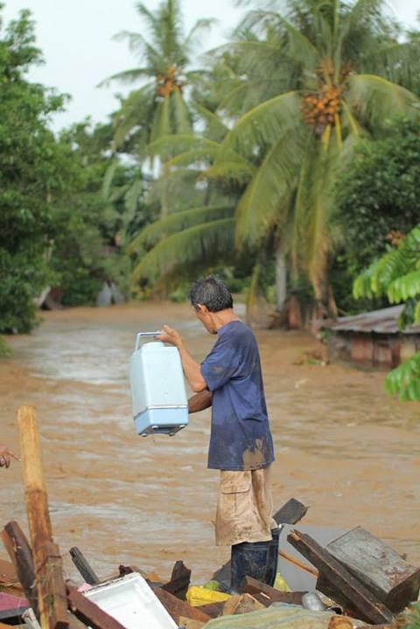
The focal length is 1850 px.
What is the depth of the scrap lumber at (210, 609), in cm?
874.4
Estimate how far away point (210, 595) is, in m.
9.267
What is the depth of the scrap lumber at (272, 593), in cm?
875.1
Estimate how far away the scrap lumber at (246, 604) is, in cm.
837.4
